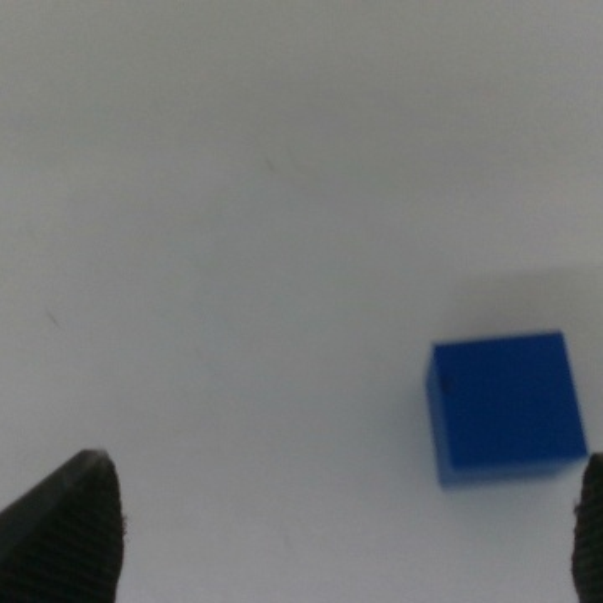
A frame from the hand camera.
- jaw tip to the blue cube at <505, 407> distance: 0.180 m
